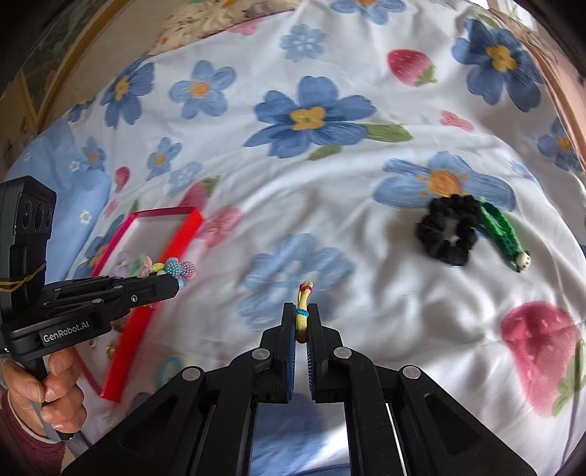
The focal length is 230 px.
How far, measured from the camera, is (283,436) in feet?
0.35

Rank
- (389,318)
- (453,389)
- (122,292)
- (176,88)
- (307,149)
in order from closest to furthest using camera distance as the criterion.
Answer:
(453,389), (122,292), (389,318), (307,149), (176,88)

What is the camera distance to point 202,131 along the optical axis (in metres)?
0.49

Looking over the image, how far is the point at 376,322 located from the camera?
0.15 meters

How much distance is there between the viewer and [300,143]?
15.02 inches

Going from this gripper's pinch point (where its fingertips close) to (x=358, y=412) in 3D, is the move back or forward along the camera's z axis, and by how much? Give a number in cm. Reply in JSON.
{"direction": "back", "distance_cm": 8.0}

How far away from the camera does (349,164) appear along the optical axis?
0.949ft

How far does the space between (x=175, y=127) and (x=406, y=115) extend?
0.56m

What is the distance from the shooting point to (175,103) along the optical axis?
434 millimetres

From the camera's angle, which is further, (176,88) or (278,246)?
(176,88)

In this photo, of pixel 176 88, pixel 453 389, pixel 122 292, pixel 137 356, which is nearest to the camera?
pixel 453 389

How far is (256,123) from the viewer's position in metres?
0.47

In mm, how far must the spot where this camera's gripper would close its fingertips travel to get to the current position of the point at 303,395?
63

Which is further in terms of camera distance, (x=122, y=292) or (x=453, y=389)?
(x=122, y=292)

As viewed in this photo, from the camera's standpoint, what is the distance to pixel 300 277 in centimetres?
20.5

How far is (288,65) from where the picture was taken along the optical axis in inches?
15.34

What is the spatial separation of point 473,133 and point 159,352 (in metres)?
0.58

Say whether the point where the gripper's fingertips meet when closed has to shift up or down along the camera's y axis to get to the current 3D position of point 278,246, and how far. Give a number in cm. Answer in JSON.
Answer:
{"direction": "up", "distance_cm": 4.1}

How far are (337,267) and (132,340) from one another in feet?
0.79

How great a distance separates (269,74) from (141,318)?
540 millimetres

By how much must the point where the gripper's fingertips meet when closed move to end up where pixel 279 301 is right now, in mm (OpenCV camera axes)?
(-17, 9, 68)

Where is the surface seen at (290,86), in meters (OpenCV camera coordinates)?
(-0.017, -0.376, 0.418)

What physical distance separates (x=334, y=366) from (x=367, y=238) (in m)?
0.15

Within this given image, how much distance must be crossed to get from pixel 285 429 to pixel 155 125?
71.3 centimetres

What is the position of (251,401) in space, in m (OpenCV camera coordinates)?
(-0.014, 0.047, 0.058)

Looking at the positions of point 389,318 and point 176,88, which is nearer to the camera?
point 389,318

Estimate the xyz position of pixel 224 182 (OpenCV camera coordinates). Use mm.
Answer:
(-129, -120, 371)
